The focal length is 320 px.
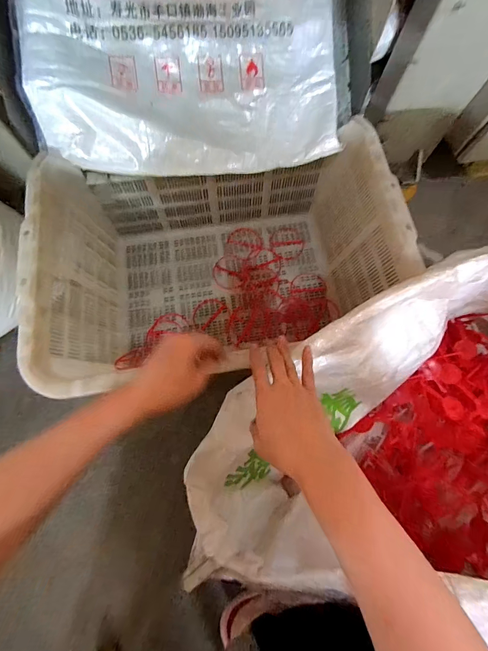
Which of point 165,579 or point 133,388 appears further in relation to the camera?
point 165,579

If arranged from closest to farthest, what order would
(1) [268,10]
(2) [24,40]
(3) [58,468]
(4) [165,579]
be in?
1. (3) [58,468]
2. (2) [24,40]
3. (1) [268,10]
4. (4) [165,579]

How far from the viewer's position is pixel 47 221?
0.544 meters

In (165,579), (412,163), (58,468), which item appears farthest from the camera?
(412,163)

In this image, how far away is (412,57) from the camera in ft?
1.762

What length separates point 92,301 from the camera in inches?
25.22

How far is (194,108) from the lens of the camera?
0.572 meters

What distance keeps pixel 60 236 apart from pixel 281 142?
0.456 m

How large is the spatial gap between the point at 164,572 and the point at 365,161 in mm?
859

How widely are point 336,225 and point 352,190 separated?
0.098 metres

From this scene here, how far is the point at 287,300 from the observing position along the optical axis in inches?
30.65

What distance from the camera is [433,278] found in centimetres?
39.0

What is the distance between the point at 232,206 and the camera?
751 millimetres

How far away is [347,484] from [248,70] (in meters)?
0.683

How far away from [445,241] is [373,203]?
1.292 ft

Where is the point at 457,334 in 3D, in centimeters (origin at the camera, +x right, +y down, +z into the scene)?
(47.0, 1.4, 71.9)

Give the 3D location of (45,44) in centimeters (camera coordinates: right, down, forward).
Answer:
(-33.1, -46.9, 48.8)

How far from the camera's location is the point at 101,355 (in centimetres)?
67.1

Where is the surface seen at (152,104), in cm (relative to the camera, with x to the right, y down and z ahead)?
(-16.9, -40.9, 55.1)

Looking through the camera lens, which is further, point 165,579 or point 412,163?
point 412,163

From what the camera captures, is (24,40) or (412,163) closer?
(24,40)

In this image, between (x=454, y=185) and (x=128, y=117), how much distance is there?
2.828ft

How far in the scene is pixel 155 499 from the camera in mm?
712
